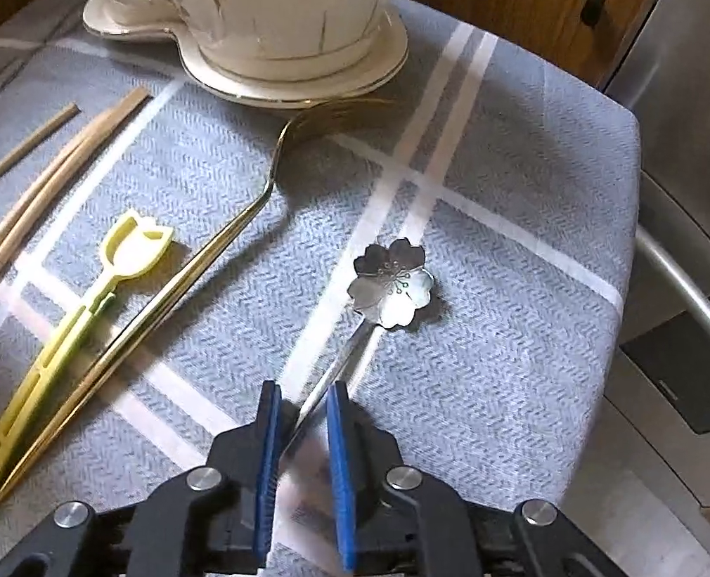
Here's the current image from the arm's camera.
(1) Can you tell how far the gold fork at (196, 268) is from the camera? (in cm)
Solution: Estimated at 13.8 centimeters.
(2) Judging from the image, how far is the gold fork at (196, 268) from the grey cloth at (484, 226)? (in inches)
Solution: Approximately 4.2 inches.
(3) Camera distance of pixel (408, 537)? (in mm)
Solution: The depth is 70 millimeters.
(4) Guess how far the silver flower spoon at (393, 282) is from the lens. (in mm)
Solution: Roughly 142 millimeters from the viewpoint.
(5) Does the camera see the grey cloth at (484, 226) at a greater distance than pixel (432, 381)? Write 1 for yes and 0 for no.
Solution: 1
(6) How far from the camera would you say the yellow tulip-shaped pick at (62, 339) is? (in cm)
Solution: Maybe 12.2 centimeters.
